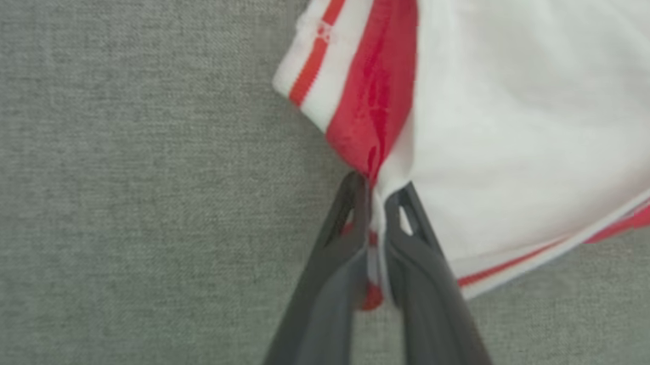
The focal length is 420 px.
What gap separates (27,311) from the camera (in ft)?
0.413

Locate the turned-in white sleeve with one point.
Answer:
(566,76)

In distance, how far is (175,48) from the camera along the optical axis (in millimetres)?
128

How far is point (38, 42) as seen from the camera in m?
0.124

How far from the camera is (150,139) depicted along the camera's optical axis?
12.8cm

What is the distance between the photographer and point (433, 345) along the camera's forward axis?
6.4cm

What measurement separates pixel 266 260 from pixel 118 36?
8.1 centimetres

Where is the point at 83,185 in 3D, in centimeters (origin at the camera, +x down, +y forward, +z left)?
(0.1, 12.6, 7.0)

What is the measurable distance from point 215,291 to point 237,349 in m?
0.020

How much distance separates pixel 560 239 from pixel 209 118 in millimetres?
123

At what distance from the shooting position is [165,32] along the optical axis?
0.128 meters

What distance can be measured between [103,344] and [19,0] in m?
0.104

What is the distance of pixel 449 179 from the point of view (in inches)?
4.91

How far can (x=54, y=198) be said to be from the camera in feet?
0.411

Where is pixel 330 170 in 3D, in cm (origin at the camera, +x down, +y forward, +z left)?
(-0.4, 13.4, -0.2)
